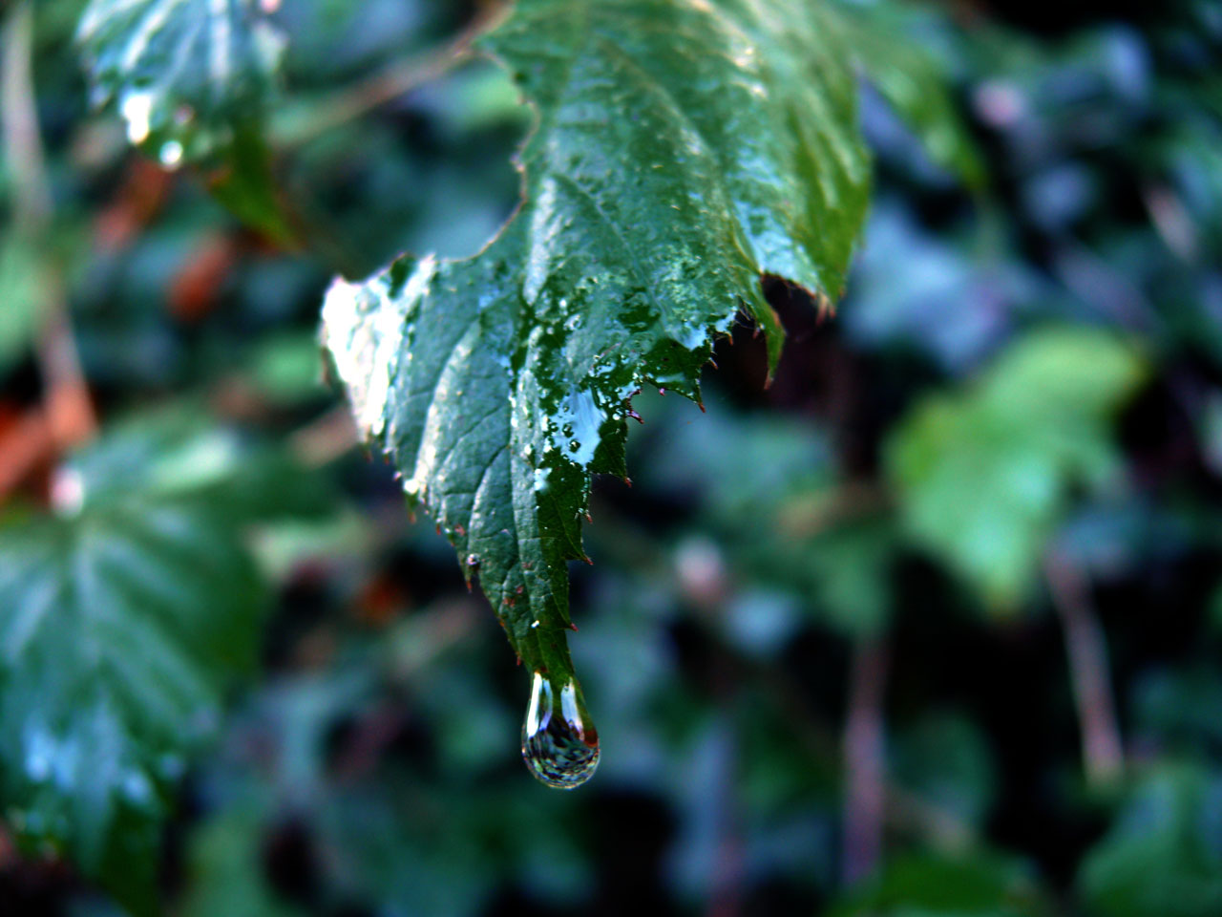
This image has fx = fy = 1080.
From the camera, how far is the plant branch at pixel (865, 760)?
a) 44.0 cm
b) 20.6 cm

b

